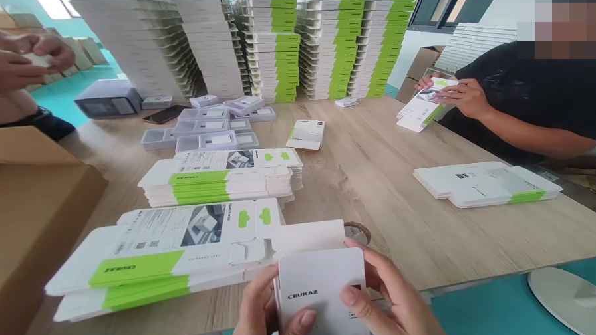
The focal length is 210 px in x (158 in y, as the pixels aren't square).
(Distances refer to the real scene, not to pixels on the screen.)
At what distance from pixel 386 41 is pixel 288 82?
0.412m

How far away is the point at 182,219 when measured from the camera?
32.5 cm

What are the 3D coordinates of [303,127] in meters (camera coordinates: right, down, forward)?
(0.018, -0.158, 0.604)

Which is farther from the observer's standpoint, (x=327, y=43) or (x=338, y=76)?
(x=338, y=76)

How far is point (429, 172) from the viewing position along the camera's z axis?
487 millimetres

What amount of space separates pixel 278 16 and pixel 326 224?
830 millimetres

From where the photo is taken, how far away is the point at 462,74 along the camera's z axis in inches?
30.88

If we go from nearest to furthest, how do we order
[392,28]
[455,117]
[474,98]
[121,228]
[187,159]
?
[121,228] → [187,159] → [474,98] → [392,28] → [455,117]

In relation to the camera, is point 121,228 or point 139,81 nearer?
point 121,228

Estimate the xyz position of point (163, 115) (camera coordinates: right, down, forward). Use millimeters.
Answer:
(-585, -301, 856)

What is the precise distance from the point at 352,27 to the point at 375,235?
0.822 metres

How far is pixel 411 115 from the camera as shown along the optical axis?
65.9cm

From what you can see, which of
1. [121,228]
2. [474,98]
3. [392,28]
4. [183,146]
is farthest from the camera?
[392,28]

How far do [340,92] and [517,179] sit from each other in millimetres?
676

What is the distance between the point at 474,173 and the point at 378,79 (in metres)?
0.626

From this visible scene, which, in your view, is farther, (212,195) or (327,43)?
(327,43)

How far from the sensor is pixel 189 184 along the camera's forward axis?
1.105 ft

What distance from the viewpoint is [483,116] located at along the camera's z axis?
0.564 meters

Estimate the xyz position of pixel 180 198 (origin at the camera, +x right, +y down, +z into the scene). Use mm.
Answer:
(-190, 65, 347)

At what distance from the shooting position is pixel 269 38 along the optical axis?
23.20 inches

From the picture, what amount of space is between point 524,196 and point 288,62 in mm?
794

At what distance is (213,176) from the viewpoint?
34.2 cm

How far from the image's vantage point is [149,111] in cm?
71.3
